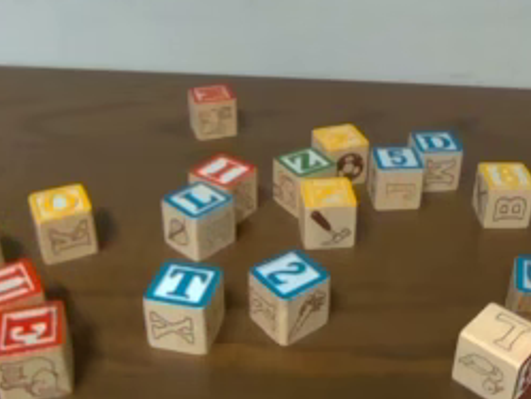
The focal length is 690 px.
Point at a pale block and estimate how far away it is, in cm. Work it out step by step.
Pixel: (288, 280)
Edge pixels: (290, 252), (290, 344)
Size in the image = 344 - 252 = 92 px
Actual size ≈ 4.5 cm
Distance = focal length × actual size / size in the image = 690 × 4.5 / 92 = 33.8 cm
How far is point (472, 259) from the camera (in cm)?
40.7
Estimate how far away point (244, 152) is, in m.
0.50
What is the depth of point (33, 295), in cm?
31.7
